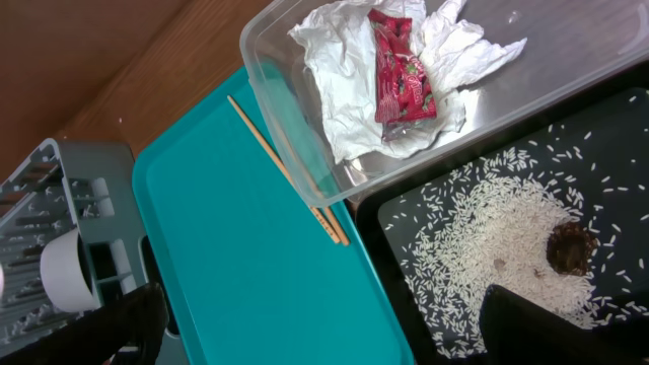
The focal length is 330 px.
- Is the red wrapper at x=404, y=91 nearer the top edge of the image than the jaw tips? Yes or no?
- Yes.
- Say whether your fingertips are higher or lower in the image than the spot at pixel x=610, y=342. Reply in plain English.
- The fingertips are higher in the image.
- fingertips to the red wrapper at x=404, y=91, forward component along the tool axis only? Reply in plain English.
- Looks like 22.5 centimeters.
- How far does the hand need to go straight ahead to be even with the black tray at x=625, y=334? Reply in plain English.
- Something like 11.5 centimeters.
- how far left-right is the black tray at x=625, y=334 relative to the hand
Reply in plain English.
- 23.9 centimeters right to line up with the black tray at x=625, y=334.
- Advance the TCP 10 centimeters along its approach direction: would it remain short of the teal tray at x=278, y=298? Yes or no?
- Yes.
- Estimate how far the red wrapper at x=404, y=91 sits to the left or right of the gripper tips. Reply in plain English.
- 7.1 centimeters right to line up with the red wrapper at x=404, y=91.
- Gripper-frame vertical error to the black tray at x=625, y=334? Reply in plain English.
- In gripper coordinates, the vertical correction needed to align with the black tray at x=625, y=334 is 14.6 centimeters down.
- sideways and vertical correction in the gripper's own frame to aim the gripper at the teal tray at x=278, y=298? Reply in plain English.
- Aligning the claw with the teal tray at x=278, y=298 in gripper coordinates takes 5.4 centimeters left and 22.5 centimeters down.
